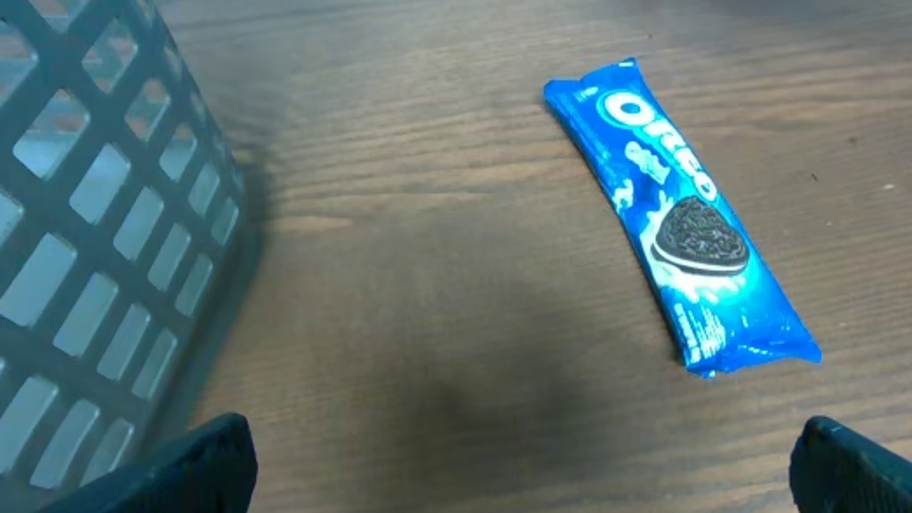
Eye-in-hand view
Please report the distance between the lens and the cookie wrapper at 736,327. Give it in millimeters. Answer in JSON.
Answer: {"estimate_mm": 241}
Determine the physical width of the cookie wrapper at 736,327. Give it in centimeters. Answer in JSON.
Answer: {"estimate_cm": 4.9}
